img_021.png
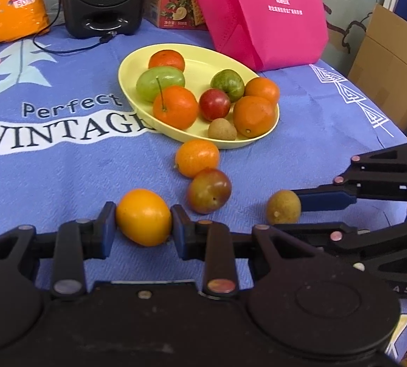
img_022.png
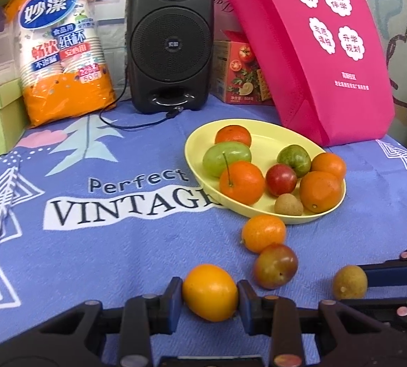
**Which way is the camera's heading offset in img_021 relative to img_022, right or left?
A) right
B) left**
A)

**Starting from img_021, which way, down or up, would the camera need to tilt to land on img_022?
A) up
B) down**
A)

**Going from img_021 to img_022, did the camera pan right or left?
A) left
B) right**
A)

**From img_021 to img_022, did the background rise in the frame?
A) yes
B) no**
B)

